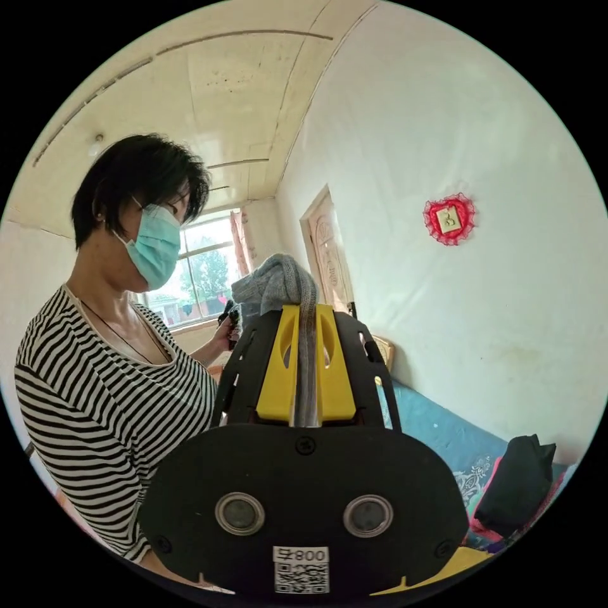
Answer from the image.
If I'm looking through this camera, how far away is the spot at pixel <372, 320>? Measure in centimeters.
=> 200.1
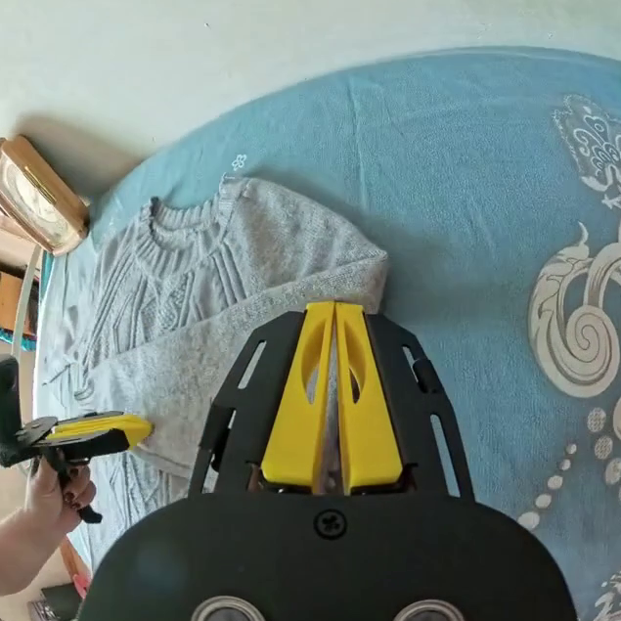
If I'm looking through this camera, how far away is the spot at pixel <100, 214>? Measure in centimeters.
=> 87.7
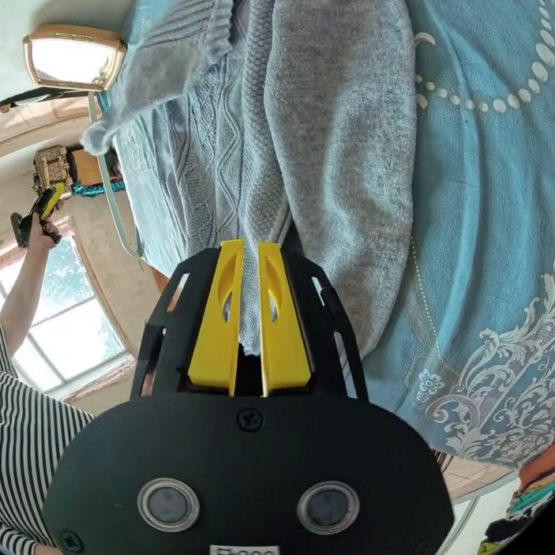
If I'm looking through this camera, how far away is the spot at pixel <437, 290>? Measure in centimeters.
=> 27.1
